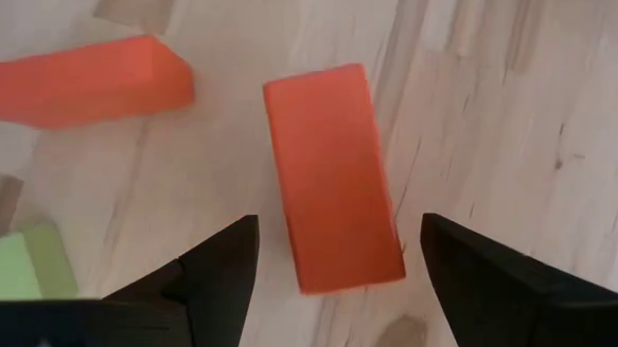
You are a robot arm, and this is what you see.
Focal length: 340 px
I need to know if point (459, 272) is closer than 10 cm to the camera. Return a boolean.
True
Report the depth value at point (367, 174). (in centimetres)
9.4 cm
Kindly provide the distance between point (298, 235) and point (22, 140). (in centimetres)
12.3 cm
